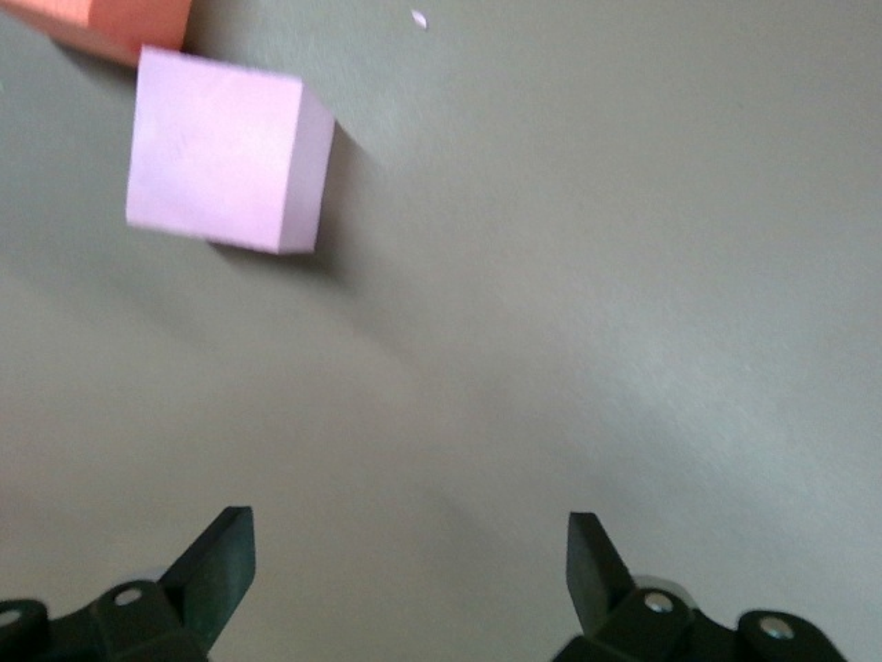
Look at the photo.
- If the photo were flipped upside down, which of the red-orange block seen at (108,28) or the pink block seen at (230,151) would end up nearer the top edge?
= the pink block
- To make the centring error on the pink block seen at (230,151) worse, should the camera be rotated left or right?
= right
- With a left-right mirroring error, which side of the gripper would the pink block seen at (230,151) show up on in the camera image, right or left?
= right
